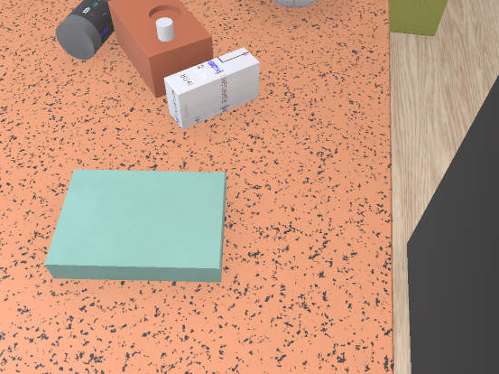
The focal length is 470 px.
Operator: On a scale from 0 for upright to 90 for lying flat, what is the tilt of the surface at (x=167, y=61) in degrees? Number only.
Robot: 0
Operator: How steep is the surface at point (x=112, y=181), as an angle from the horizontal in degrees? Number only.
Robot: 0
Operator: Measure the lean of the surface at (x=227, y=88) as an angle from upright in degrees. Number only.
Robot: 0
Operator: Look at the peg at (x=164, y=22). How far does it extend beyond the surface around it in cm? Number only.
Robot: 1.5
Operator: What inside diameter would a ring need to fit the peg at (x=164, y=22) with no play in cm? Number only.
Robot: 1.5
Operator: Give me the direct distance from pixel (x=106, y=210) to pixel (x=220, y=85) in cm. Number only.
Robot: 15.4
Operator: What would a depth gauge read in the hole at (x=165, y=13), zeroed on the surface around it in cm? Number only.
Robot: 0.6
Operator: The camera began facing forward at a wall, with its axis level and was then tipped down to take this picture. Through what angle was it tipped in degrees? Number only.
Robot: 51
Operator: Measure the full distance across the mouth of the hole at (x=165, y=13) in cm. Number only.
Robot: 3.2
